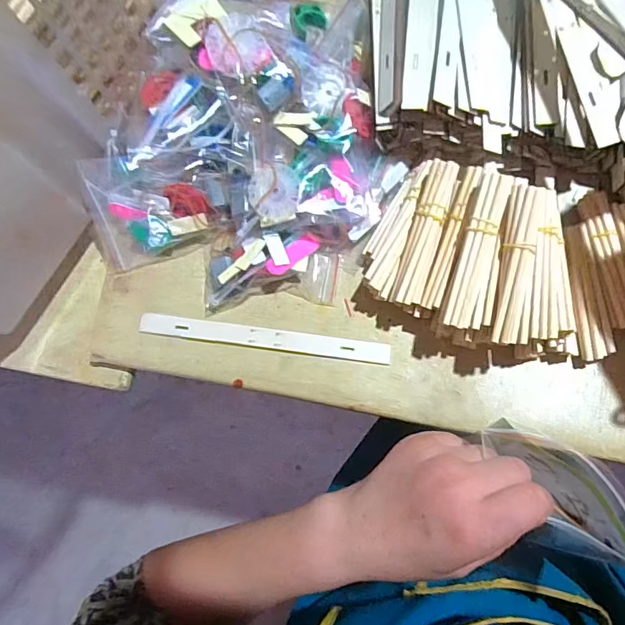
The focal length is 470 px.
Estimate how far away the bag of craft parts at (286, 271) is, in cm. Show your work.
Edge pixels: (205, 274), (340, 266)
Actual size ≈ 10.3 cm
Size in pixels = √((340 − 205)² + (274 − 266)²) = 135 px
Distance from the camera = focal length × actual size / size in pixels = 470 × 10.3 / 135 = 35.9 cm
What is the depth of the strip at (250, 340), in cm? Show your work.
Edge pixels: (140, 321), (391, 356)
Actual size ≈ 19.8 cm
Size in pixels = √((391 − 140)² + (356 − 321)²) = 253 px
Distance from the camera = focal length × actual size / size in pixels = 470 × 19.8 / 253 = 36.8 cm
